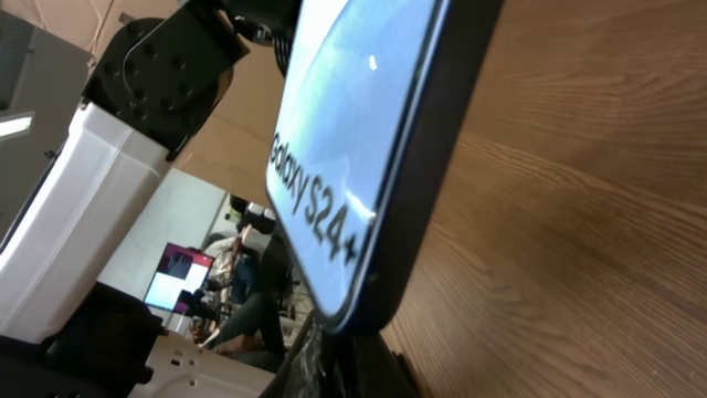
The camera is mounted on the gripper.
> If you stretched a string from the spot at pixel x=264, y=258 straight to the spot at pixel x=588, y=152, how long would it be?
~329.1 cm.
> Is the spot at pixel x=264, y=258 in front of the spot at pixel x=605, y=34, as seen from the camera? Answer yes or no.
No.
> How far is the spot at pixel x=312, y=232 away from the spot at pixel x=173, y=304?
~265.2 cm.
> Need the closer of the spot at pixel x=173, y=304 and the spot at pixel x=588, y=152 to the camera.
The spot at pixel x=588, y=152.
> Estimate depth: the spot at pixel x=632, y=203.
~35.4 cm.
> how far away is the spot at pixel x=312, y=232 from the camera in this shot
~6.3 cm.
